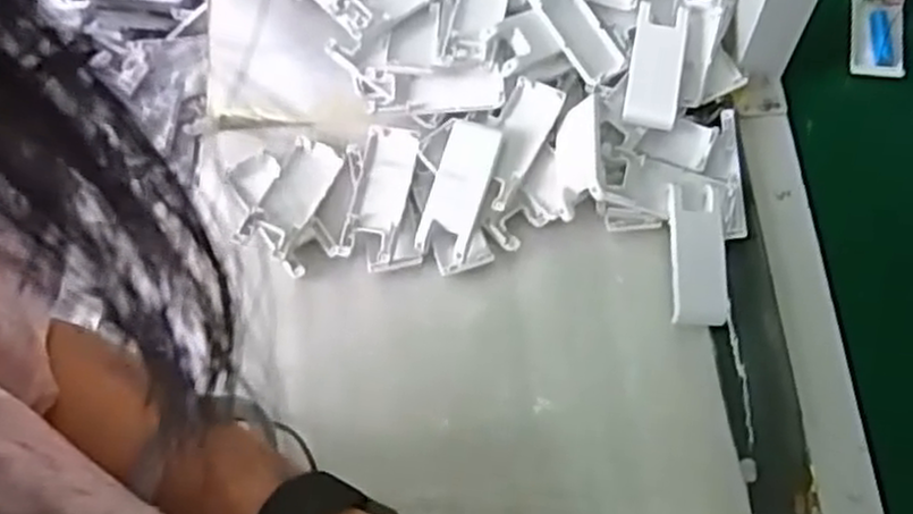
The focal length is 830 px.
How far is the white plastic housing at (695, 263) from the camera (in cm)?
59.1
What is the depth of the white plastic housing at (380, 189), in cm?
60.8
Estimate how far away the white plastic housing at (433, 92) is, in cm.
63.4
